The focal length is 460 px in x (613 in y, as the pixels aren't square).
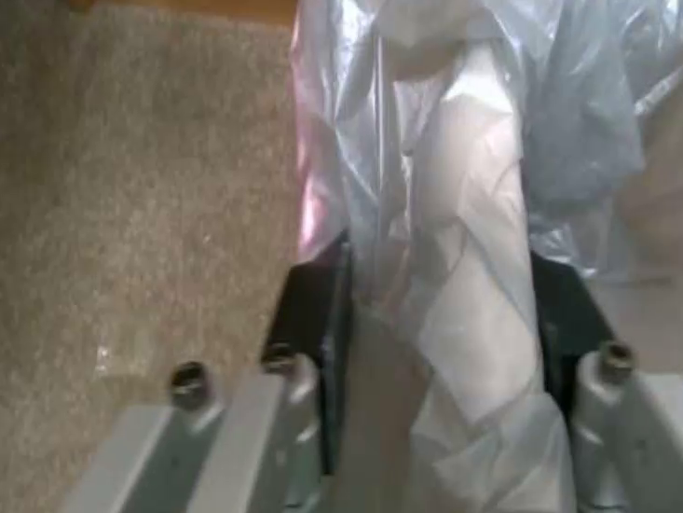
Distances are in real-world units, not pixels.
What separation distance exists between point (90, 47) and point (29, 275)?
0.504 ft

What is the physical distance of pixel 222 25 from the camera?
408mm

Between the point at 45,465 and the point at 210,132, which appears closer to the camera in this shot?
the point at 45,465

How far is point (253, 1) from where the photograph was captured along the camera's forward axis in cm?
39.2

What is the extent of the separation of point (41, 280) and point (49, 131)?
94mm

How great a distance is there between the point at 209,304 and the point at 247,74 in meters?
0.15

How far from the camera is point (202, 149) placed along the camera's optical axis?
14.77 inches

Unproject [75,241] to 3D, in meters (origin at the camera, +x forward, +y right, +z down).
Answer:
(0.351, -0.195, -0.009)

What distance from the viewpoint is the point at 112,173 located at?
0.37m

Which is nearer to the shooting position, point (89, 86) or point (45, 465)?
point (45, 465)

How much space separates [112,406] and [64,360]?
0.140 ft

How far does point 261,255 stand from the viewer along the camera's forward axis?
351 millimetres

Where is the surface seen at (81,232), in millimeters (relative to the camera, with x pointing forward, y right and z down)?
(353, -191, -13)

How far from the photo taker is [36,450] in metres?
0.31

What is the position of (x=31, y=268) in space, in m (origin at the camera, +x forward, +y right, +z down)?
(0.345, -0.222, 0.006)

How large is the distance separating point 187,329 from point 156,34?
20.2cm

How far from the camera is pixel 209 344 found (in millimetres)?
330

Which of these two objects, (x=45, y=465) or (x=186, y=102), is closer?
(x=45, y=465)

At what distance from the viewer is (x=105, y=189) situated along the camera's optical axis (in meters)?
0.36

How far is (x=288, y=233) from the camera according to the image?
35.6cm
